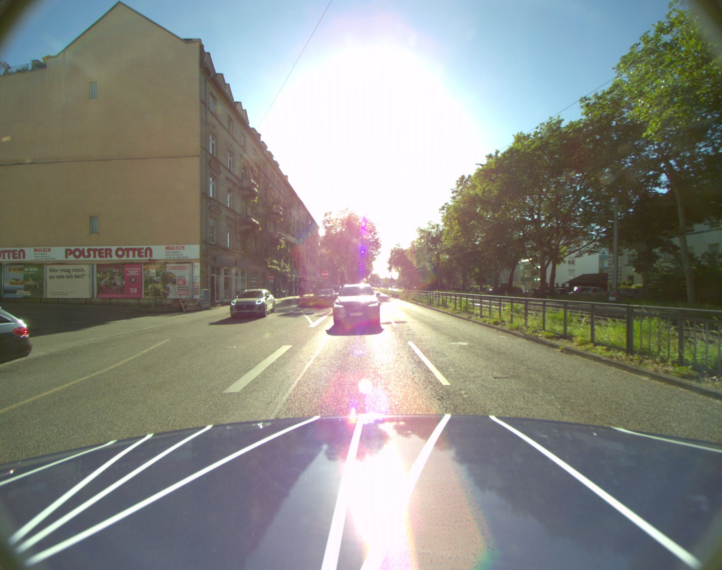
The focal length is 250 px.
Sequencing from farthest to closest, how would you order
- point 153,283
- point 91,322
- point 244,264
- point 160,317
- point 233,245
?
point 244,264
point 233,245
point 153,283
point 160,317
point 91,322

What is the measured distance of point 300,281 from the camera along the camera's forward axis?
157ft

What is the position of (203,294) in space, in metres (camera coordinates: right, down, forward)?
(-11.25, 0.49, 17.91)

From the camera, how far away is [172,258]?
18.3 metres

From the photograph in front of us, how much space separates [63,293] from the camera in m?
19.1

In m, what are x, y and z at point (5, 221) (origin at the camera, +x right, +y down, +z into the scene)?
(-27.87, -5.16, 19.77)

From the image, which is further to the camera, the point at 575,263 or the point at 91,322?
the point at 575,263

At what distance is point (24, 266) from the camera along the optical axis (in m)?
19.5

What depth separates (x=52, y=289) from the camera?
1922 centimetres

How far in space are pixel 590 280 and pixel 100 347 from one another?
203ft

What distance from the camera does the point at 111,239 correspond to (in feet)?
61.8

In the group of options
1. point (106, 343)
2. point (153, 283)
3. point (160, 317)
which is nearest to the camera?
point (106, 343)

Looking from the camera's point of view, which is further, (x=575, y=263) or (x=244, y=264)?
(x=575, y=263)

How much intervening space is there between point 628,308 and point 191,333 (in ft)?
93.4

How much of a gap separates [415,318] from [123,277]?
2114 centimetres

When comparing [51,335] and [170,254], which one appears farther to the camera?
[170,254]

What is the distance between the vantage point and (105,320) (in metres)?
12.7

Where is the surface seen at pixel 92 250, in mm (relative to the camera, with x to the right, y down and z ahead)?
(-20148, -2760, 18938)

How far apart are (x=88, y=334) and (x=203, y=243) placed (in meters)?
10.3

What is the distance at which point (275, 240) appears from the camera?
3230cm

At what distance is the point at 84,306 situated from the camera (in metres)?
18.7

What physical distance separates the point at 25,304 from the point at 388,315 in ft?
90.0

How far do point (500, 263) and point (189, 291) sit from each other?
136 ft
